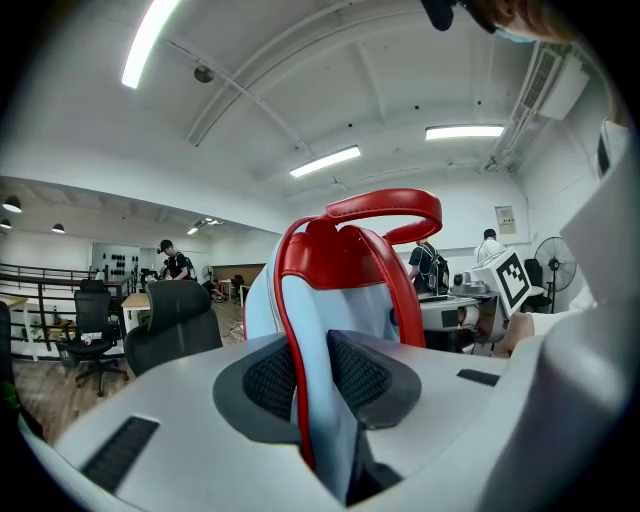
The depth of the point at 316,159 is 7.1 feet.
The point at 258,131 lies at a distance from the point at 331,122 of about 4.1 feet.
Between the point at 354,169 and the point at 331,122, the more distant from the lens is the point at 354,169.
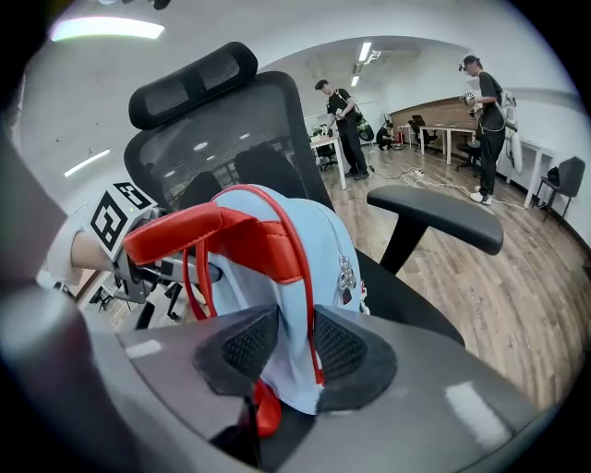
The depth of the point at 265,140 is 1.0 feet.
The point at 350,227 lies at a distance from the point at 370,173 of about 6.0 feet.
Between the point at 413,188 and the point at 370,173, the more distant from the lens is the point at 370,173.
